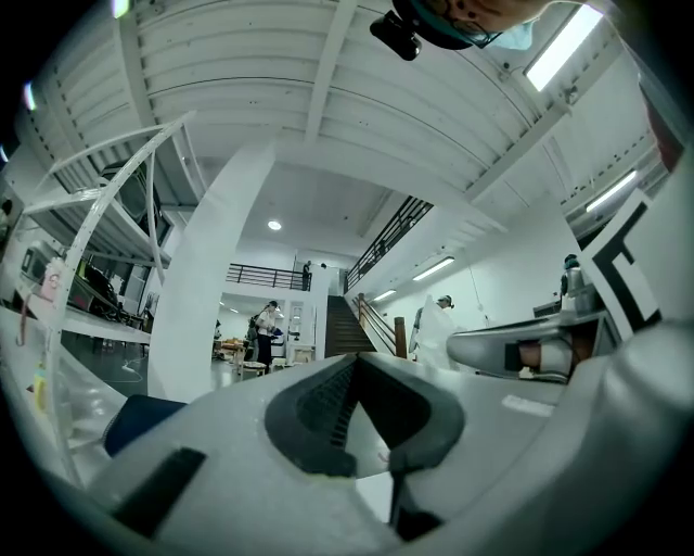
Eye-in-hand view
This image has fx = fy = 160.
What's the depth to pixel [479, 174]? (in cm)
about 160 centimetres
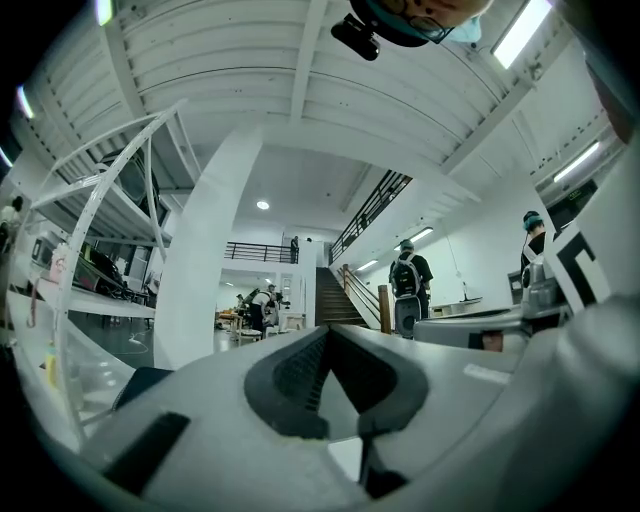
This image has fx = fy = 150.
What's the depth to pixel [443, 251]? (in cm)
about 294 centimetres
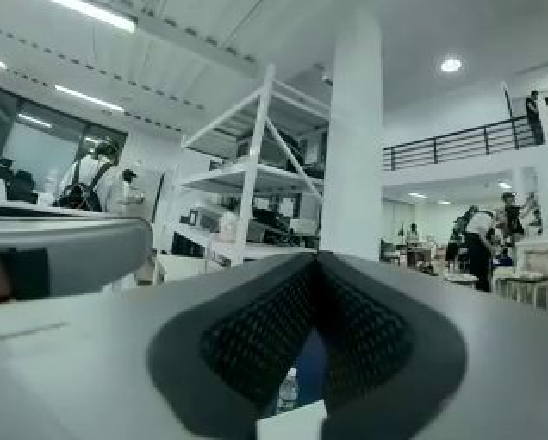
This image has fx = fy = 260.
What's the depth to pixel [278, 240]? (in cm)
about 188 centimetres
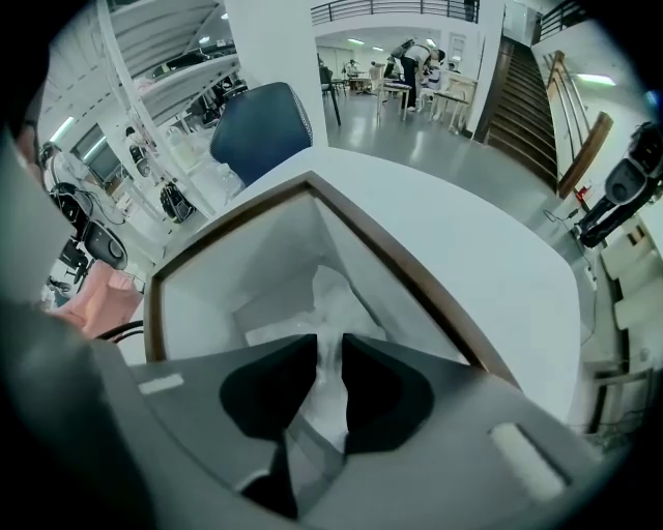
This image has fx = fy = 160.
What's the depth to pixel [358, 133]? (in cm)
about 151 centimetres
